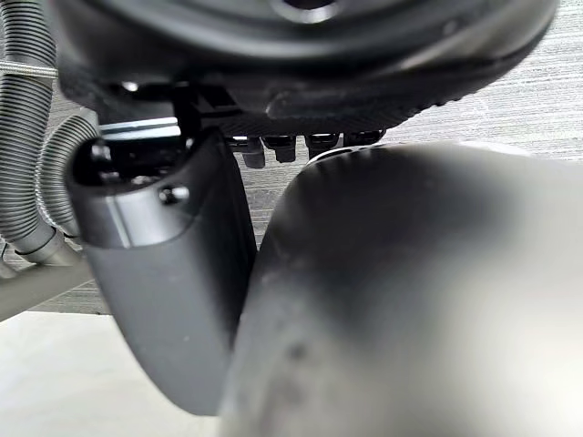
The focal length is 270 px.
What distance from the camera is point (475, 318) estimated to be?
0.198 ft

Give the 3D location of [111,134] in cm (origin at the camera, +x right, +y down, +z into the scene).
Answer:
(-3.9, -1.8, 5.7)

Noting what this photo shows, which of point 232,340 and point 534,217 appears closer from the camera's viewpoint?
point 232,340

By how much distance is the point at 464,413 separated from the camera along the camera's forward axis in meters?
0.06

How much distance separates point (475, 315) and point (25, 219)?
0.49 m

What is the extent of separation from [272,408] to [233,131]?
6.8 centimetres

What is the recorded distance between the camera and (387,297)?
7.5 cm

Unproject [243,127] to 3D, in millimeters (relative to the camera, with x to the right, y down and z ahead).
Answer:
(-14, -25, 72)

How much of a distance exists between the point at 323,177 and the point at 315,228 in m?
0.03

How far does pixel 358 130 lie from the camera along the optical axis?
89mm

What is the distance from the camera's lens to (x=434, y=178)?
10.0 centimetres

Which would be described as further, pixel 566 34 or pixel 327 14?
pixel 566 34

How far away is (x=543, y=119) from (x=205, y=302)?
0.79 m

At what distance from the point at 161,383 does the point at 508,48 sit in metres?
0.12

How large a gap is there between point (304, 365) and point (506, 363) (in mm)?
42

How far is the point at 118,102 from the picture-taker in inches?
2.16

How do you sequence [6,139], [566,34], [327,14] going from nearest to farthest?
[327,14] < [6,139] < [566,34]

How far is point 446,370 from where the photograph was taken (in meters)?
0.06

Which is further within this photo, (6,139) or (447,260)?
(6,139)

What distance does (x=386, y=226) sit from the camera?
0.09m

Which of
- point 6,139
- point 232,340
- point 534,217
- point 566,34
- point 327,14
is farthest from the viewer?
point 566,34

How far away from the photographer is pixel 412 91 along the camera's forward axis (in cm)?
6.0

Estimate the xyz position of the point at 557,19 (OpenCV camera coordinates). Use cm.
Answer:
(53.3, -41.6, 54.4)
